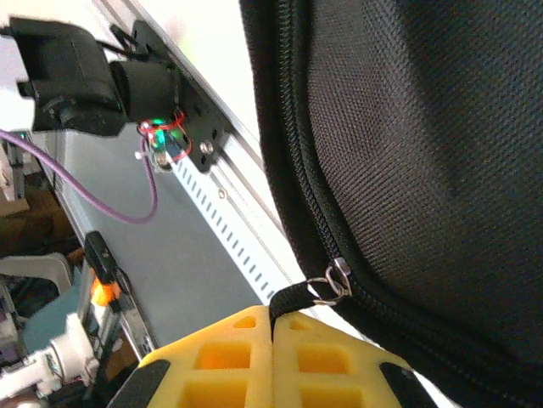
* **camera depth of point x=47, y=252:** 272.7 centimetres
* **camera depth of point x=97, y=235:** 65.3 centimetres
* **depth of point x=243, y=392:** 5.7 centimetres
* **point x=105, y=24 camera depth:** 45.5 centimetres
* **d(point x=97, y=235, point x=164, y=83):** 43.1 centimetres
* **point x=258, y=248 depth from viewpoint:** 33.4 centimetres
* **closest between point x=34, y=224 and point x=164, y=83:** Point x=164, y=83
